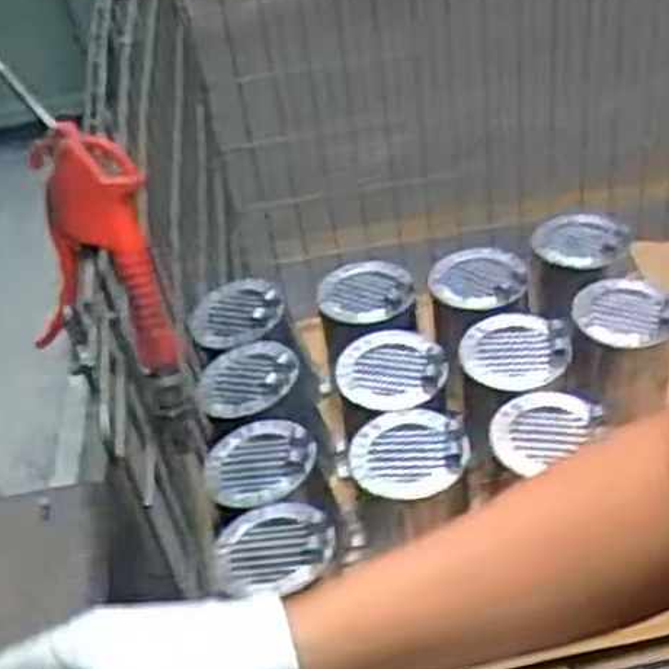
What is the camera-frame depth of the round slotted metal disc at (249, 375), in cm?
84.1
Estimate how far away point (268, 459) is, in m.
0.763
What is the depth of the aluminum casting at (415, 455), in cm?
75.2
